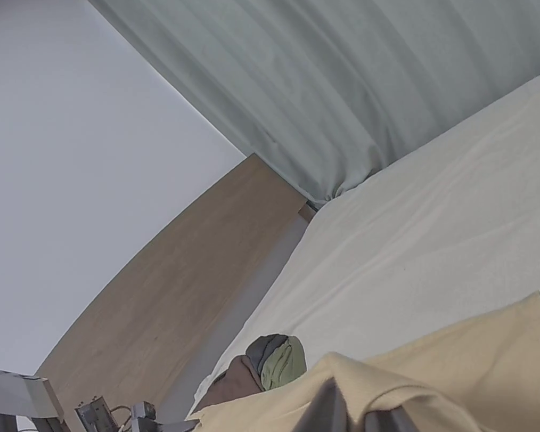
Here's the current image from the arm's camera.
Q: Compute the depth of the point at (401, 124) in camera coordinates. Use a full sentence.
A: The distance from the camera to the point at (401, 124) is 1004mm.
Q: What's the depth of the point at (206, 36) in this frame? Use a full sentence.
A: Relative to the camera, the point at (206, 36) sits at a depth of 1240mm.
Q: Camera distance of the point at (221, 54)? Use a full sentence.
A: The estimated depth of the point at (221, 54) from the camera is 1263mm.
Q: Let me know the depth of the point at (499, 159). Use a full sentence.
A: From the look of it, the point at (499, 159) is 454mm from the camera.
Q: What distance is the point at (148, 251) from the camera at? Use a full sentence.
A: From the look of it, the point at (148, 251) is 1085mm from the camera.
